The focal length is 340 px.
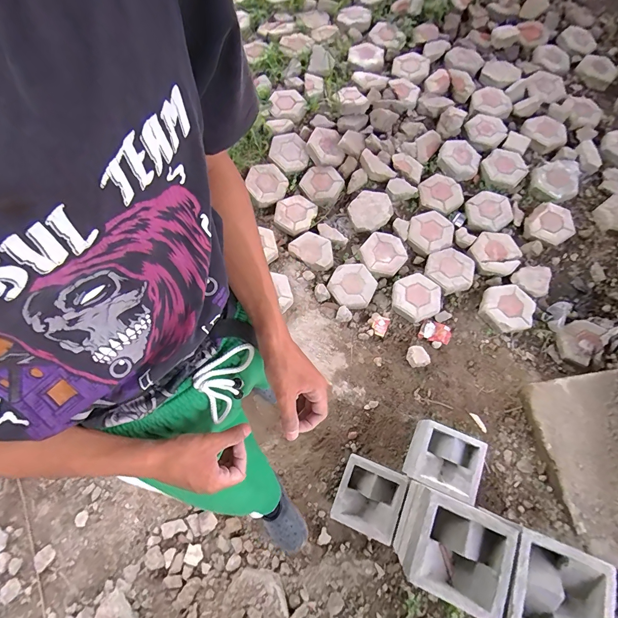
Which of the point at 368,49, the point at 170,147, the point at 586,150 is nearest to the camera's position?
the point at 170,147

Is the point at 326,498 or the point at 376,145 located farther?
the point at 376,145

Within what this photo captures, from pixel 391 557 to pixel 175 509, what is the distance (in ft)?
2.586

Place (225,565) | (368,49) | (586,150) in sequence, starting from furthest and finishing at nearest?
1. (368,49)
2. (586,150)
3. (225,565)

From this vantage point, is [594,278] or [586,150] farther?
[586,150]

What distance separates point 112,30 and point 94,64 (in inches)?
0.84

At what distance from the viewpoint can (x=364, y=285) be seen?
1.442m

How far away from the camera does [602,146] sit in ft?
5.581

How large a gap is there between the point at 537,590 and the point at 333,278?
1121 mm

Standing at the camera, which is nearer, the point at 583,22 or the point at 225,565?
the point at 225,565

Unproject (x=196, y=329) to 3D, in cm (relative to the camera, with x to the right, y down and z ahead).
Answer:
(-11.0, 2.0, 33.1)

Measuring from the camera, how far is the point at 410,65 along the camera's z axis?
68.48 inches

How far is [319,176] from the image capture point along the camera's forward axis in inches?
63.73

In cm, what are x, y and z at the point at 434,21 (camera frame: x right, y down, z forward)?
(68.8, -157.2, 184.0)

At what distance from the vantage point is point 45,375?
0.282 meters

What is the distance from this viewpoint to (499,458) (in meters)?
1.239

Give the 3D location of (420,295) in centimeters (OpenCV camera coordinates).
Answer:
(47.1, -5.6, 141.8)

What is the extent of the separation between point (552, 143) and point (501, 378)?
1.222 meters

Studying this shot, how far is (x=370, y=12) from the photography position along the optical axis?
1.832 metres

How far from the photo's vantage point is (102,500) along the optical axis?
4.120 ft

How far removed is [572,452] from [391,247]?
0.999m

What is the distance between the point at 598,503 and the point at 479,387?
18.73 inches

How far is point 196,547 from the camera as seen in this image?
118.8cm
